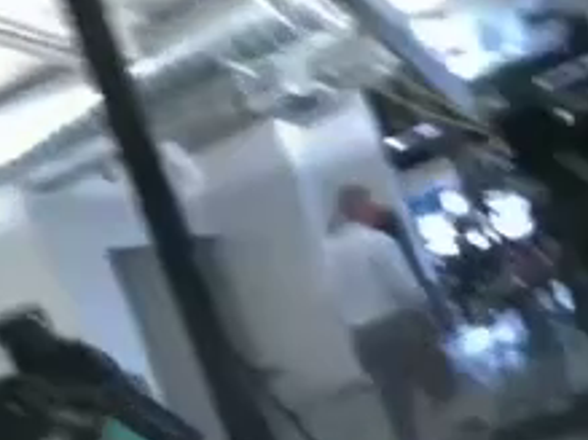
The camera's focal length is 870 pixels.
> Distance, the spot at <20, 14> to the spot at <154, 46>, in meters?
0.853 m
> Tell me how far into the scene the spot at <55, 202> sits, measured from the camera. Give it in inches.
210.3 in
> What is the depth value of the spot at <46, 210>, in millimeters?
5321 mm
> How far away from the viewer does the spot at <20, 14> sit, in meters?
4.241 m
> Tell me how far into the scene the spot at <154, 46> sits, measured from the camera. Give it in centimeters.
491.3 cm
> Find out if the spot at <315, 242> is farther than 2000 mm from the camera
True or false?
True
